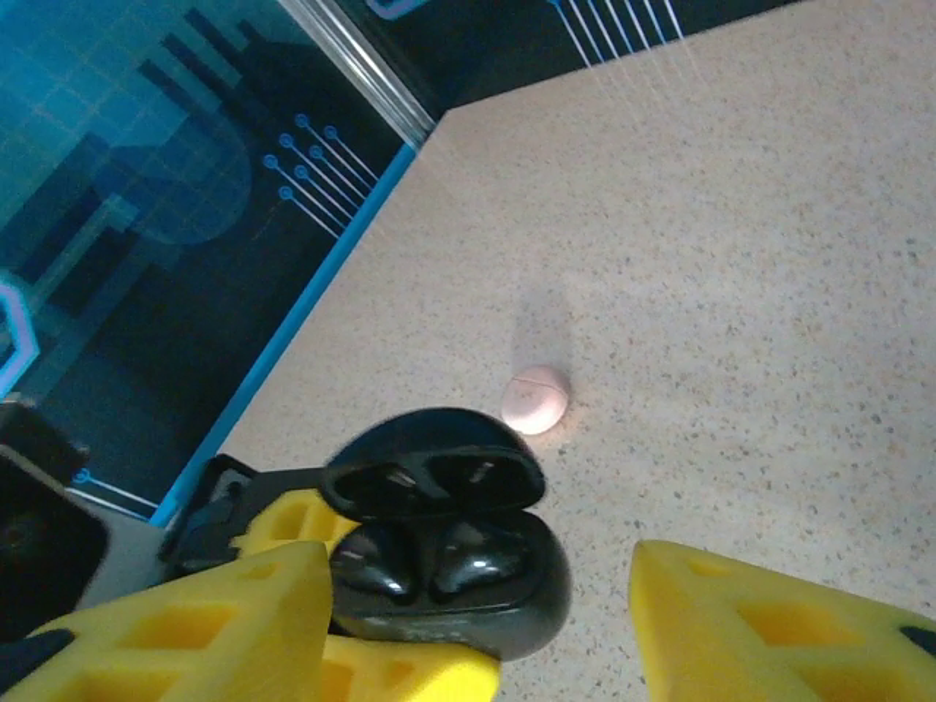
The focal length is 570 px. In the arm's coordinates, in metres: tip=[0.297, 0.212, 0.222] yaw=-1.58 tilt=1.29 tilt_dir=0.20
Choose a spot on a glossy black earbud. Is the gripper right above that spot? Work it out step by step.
Glossy black earbud: pixel (375, 559)
Spot straight below the gripper: (510, 588)
Offset right in the picture ≈ -0.021 m
Offset up in the picture ≈ 0.007 m
Picture right, in the arm's axes = (cos(yaw), sin(yaw)) = (cos(-1.58), sin(-1.58)) = (-0.009, -1.000)
Picture up, in the arm's axes = (-sin(yaw), cos(yaw)) = (1.000, -0.009)
Move = offset right × picture right + offset up × picture up = -0.021 × (-0.009, -1.000) + 0.007 × (1.000, -0.009) = (0.007, 0.021) m
New position = tip + move = (0.297, 0.212) + (0.007, 0.021) = (0.304, 0.233) m
Distance to move = √(0.007² + 0.021²) = 0.022 m
Lined up (within 0.02 m)? 0.022 ≥ 0.02, so no
